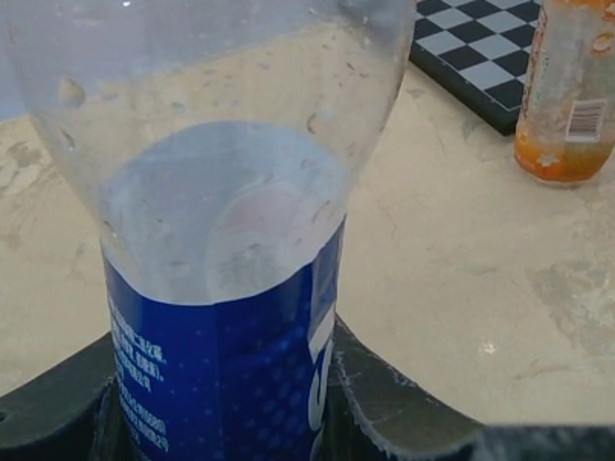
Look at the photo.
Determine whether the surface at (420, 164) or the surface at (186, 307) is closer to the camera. The surface at (186, 307).
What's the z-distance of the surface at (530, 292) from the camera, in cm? 39.7cm.
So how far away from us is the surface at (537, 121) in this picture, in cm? 43.1cm.
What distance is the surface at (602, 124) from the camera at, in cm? 42.2cm.
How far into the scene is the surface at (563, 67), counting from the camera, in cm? 39.4cm.
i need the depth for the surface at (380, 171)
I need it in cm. 49.2cm.
